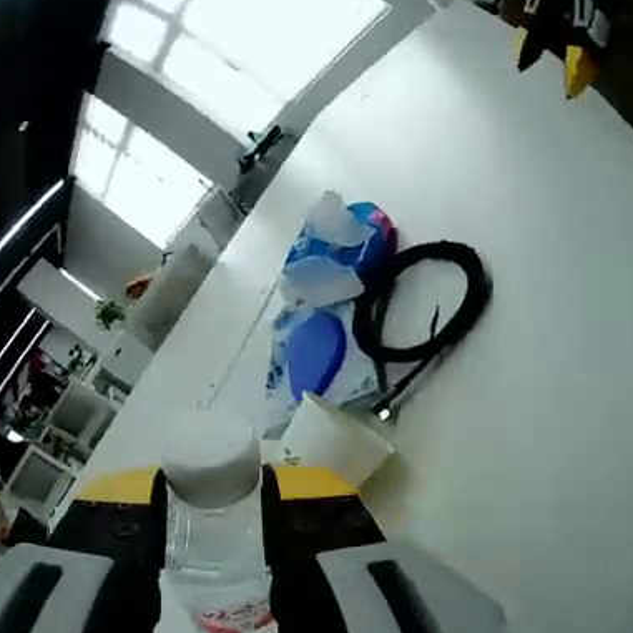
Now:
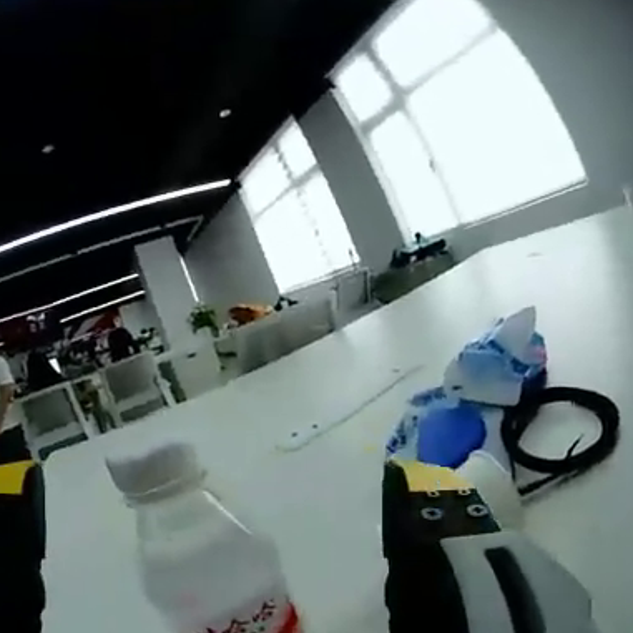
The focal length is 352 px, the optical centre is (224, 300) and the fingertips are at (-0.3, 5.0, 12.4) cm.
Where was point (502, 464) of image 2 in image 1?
[368, 368]
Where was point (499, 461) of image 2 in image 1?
[365, 364]
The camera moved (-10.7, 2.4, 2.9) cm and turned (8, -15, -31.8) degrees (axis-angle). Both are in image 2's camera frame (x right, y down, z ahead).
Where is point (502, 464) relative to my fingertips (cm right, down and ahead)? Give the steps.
In image 1: (368, 368)
Lens distortion: too large to triangulate
Depth ≈ 20.0 cm
Right of the camera ≈ 23.3 cm
Down from the camera ≈ 13.7 cm
From the fingertips = (right, down, depth) − fingertips = (23.3, 13.7, 20.0) − (-0.3, 5.0, 12.4) = (23.6, 8.7, 7.6) cm
Between the fingers? no
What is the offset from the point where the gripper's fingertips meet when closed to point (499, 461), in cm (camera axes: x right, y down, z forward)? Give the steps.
In image 1: (365, 364)
Lens distortion: too large to triangulate
Depth ≈ 20.7 cm
Right of the camera ≈ 23.5 cm
Down from the camera ≈ 13.7 cm
From the fingertips = (right, down, depth) − fingertips = (23.5, 13.7, 20.7) − (-0.3, 5.0, 12.4) = (23.8, 8.7, 8.3) cm
Between the fingers? no
